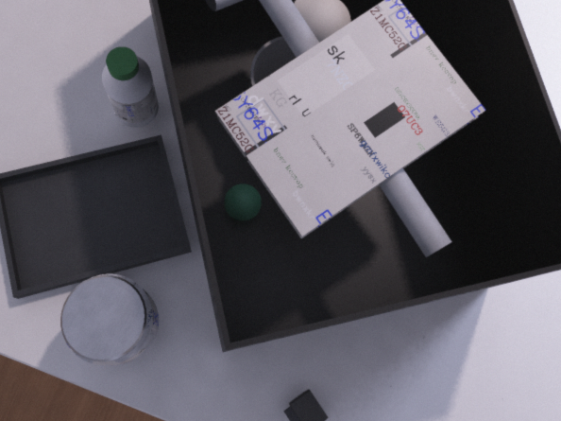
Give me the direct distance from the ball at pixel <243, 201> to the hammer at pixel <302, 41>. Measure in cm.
Approximately 18.1cm
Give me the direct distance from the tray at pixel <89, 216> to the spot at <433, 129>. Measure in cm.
Approximately 37.1cm
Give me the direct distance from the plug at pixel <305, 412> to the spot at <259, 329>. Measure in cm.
Approximately 9.5cm
